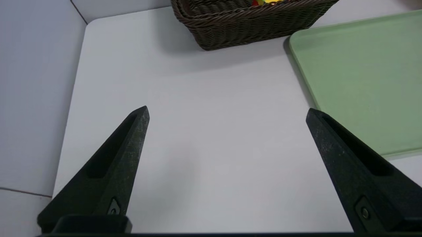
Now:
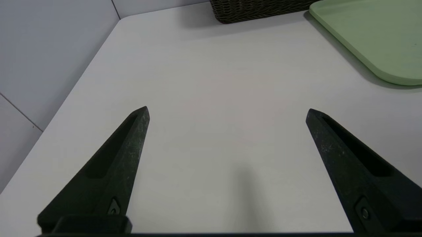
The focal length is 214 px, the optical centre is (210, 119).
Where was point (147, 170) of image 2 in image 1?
out of view
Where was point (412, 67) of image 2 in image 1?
[361, 136]
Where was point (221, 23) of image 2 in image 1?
[202, 48]
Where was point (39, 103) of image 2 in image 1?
[39, 173]
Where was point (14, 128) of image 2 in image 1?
[27, 210]
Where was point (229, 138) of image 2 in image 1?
[219, 212]
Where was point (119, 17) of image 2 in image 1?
[85, 22]
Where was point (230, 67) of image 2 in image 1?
[215, 122]
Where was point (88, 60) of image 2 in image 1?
[67, 95]
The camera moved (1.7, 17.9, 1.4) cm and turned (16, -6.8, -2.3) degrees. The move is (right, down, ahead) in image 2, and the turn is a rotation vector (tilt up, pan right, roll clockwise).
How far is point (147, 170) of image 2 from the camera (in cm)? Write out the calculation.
In image 1: out of view, so can't triangulate
Depth by eye ~ 21.1 cm
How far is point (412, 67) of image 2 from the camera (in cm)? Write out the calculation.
In image 1: (361, 136)
Lens distortion: small
With the camera's turn undone = (361, 136) rotated by (-16, 6.8, 2.3) degrees = (414, 213)
Shift in y = 213 - 67 = 146 px
Pixels from centre = 213 - 119 = 94 px
Depth = (focal length * move down - pixels from centre * move ahead) / shift = (214 * 17.9 - 94 * 1.4) / 146 = (3830.6 - 131.6) / 146 = 3699 / 146 = 25.3 cm
